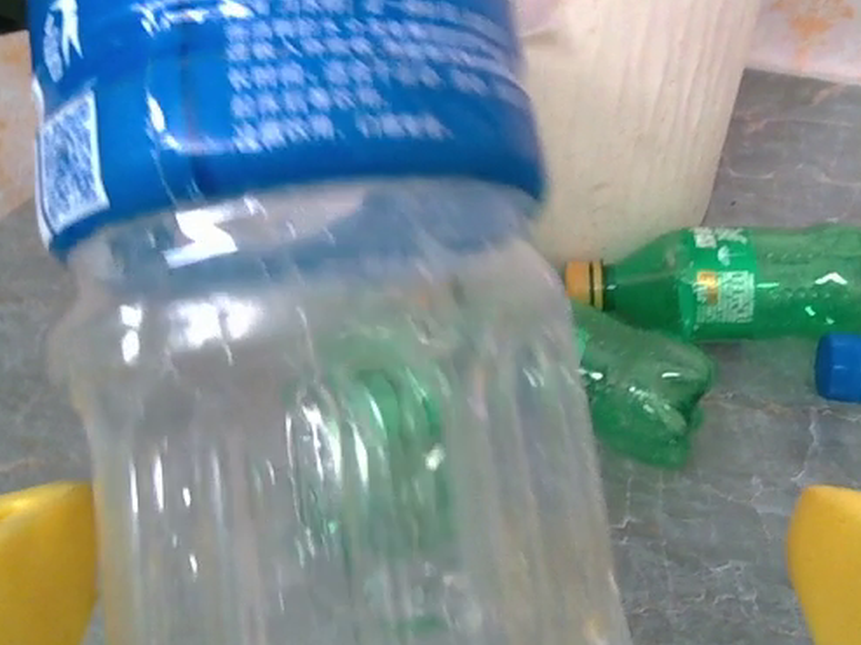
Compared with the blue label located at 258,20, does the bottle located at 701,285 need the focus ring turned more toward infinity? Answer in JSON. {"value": "yes"}
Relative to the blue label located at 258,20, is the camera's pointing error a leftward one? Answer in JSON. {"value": "no"}
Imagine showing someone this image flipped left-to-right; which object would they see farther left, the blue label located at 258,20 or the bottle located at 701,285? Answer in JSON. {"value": "the bottle"}
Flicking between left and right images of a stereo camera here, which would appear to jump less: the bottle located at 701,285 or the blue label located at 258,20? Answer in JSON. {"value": "the bottle"}
